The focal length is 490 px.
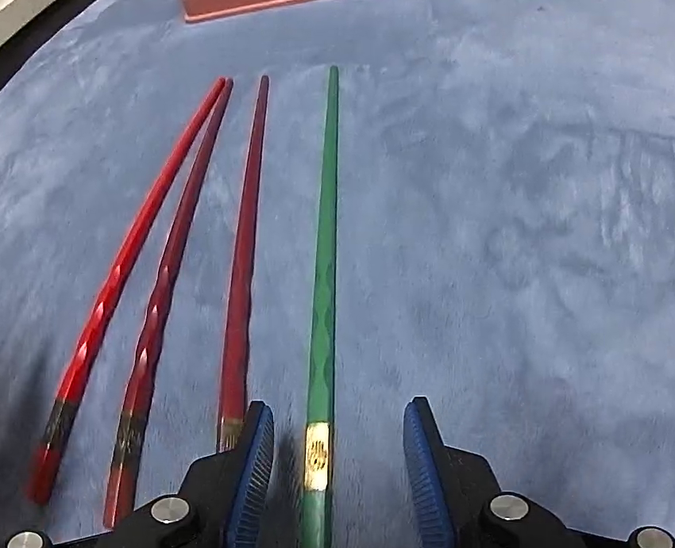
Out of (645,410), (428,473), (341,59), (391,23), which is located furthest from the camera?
(391,23)

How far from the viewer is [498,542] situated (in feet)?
0.230

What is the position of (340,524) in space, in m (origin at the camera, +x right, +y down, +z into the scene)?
(0.001, 0.069, 0.123)

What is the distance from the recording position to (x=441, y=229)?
0.180m

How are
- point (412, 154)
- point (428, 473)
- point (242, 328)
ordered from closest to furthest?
point (428, 473) < point (242, 328) < point (412, 154)

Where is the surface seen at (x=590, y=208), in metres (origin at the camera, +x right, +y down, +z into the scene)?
(0.099, -0.026, 0.174)

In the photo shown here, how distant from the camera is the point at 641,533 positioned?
0.207 feet

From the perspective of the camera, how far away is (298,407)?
147 millimetres

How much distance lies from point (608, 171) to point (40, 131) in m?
0.353

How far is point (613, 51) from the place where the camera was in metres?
0.243

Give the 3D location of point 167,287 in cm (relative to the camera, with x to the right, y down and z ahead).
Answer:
(-6.6, 0.5, 18.3)

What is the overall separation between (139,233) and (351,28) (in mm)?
195

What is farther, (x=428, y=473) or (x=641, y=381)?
(x=641, y=381)

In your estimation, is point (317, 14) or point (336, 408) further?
point (317, 14)

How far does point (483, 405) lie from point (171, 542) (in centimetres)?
9.8

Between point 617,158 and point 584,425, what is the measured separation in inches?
4.93

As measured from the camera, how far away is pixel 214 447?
143 mm

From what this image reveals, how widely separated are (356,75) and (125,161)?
0.134m

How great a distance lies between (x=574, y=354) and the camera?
14.1cm

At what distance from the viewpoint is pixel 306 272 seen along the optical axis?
17.9cm

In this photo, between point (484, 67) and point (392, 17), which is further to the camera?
point (392, 17)

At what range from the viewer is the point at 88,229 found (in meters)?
0.217

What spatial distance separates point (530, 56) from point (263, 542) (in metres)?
0.268
